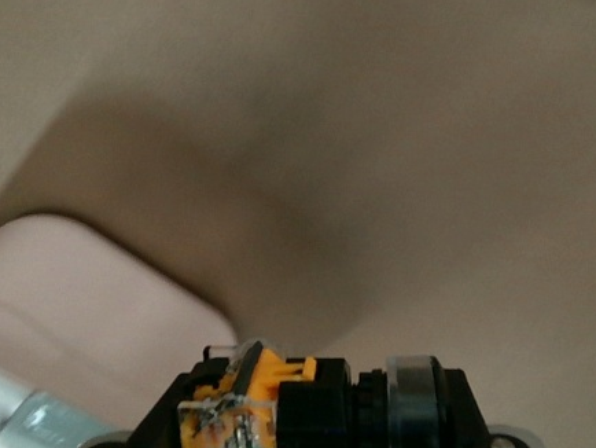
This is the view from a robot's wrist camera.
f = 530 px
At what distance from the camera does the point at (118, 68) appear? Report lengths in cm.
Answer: 31.3
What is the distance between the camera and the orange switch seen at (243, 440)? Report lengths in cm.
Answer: 13.0
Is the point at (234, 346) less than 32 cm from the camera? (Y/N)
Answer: Y
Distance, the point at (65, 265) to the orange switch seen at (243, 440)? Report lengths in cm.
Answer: 26.6
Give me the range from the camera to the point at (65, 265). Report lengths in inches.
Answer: 14.1
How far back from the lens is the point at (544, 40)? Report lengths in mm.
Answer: 260
